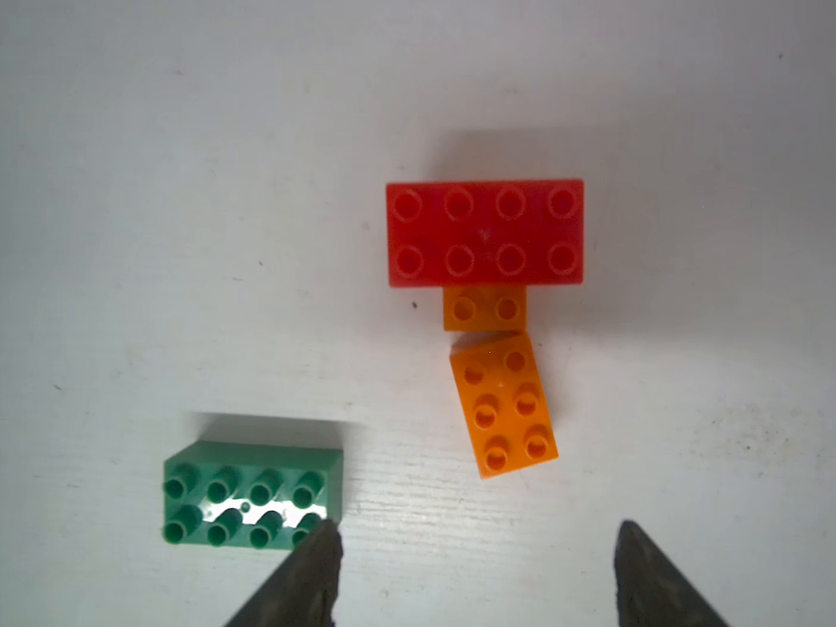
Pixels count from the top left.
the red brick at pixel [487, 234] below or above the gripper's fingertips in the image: above
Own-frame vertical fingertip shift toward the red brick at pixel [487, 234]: up
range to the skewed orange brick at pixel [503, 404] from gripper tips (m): 0.063
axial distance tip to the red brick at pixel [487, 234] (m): 0.066
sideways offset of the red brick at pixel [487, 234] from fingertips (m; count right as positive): 0.005
